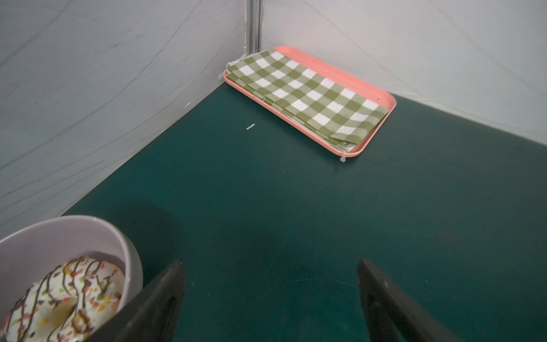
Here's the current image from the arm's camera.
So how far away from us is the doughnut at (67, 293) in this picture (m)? 0.14 metres
